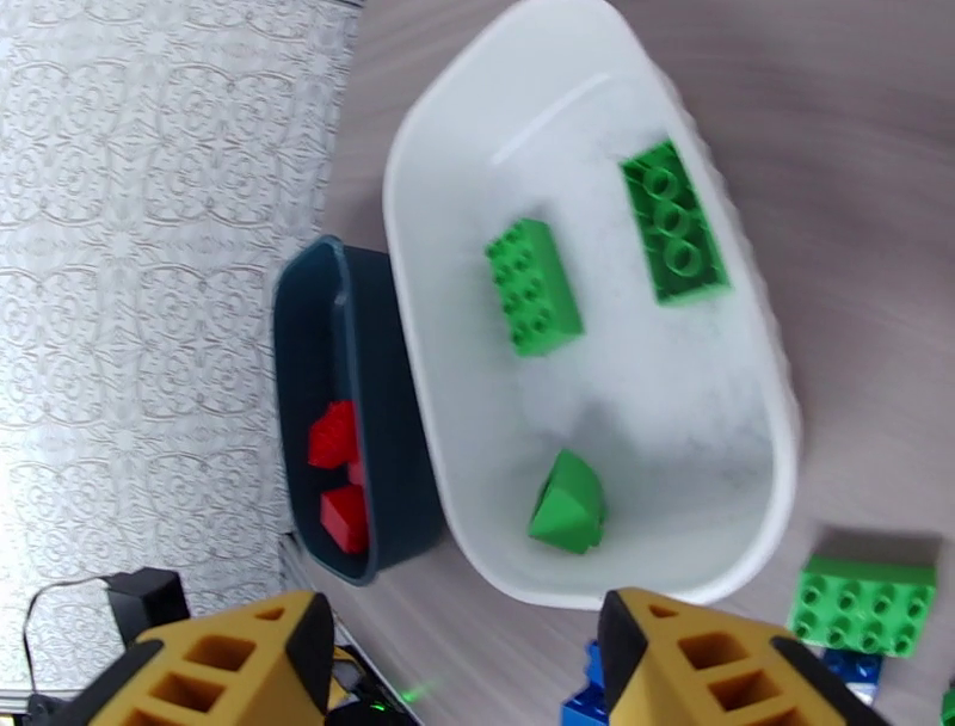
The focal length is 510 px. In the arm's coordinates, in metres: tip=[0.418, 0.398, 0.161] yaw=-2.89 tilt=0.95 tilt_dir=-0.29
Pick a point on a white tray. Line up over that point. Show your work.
White tray: at (782, 453)
Where the gripper would land: (741, 479)
Offset right in the picture: about 0.033 m
Offset up in the picture: about 0.025 m
Picture right, in the arm's axes = (cos(yaw), sin(yaw)) = (cos(-2.89), sin(-2.89)) = (-0.969, -0.249)
Picture up, in the arm's axes = (-sin(yaw), cos(yaw)) = (0.249, -0.969)
Move = offset right * picture right + offset up * picture up = 0.033 * (-0.969, -0.249) + 0.025 * (0.249, -0.969) = (-0.026, -0.032) m
Target = tip + move = (0.418, 0.398) + (-0.026, -0.032) = (0.392, 0.366) m
Distance to move = sqrt((-0.026)^2 + (-0.032)^2) = 0.041 m
Lined up already (within 0.02 m)? 0.041 >= 0.02, so no
